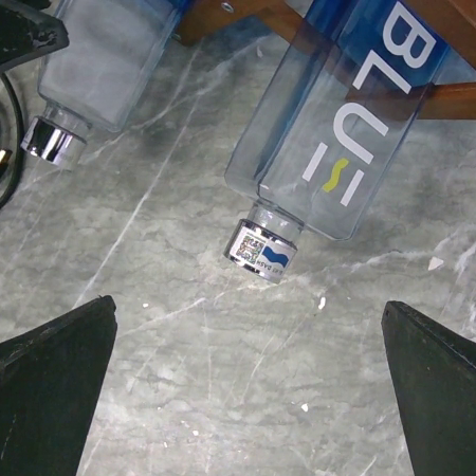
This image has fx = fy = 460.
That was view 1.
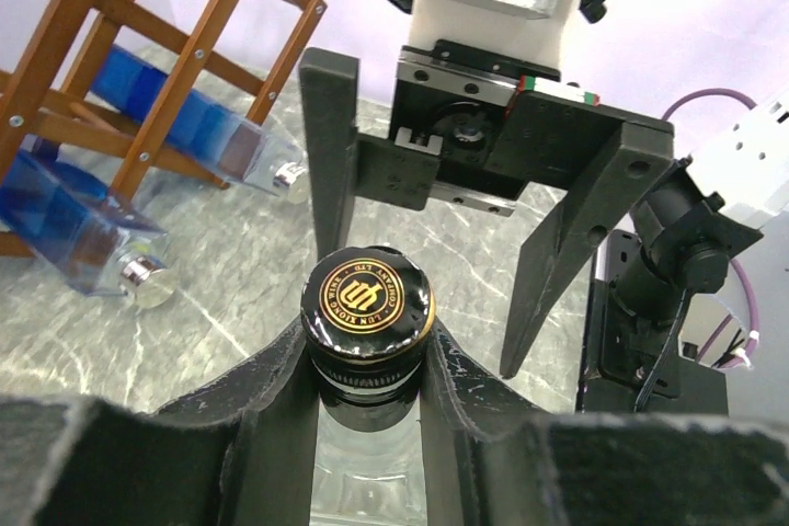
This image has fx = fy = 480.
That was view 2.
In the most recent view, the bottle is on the left.
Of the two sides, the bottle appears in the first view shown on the right.
